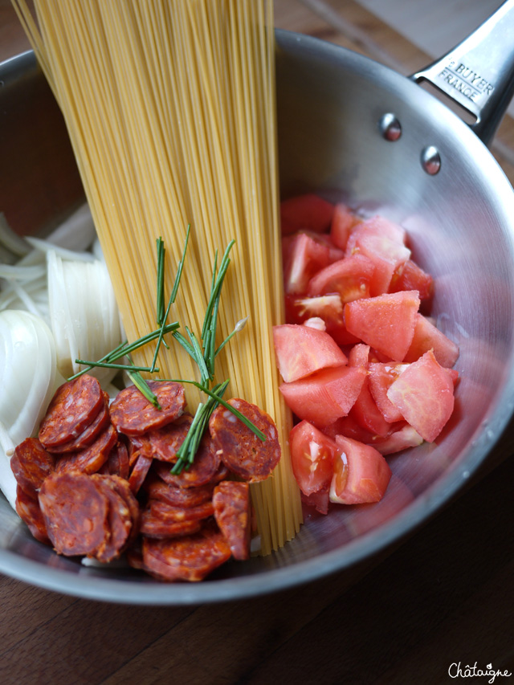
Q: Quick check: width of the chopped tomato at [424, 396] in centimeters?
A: 2.7 centimeters
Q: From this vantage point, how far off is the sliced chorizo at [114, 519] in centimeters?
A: 34.1 centimeters
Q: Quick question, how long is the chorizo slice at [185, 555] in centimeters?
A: 3.4 centimeters
